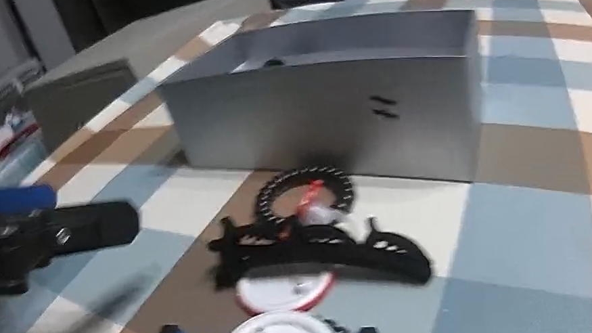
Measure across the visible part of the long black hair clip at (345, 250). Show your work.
Real size ≈ 8.2 cm
Edges: (218, 253), (421, 249)
Size in pixels = sqrt((421 - 218)^2 + (253 - 249)^2) = 203 px
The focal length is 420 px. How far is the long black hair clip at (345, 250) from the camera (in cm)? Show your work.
Depth = focal length * real size / size in pixels = 420 * 8.2 / 203 = 17.0 cm
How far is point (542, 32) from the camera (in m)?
0.316
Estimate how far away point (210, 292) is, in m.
0.183
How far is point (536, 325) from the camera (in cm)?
12.0
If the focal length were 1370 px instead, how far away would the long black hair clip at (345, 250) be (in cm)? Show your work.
Depth = focal length * real size / size in pixels = 1370 * 8.2 / 203 = 55.3 cm
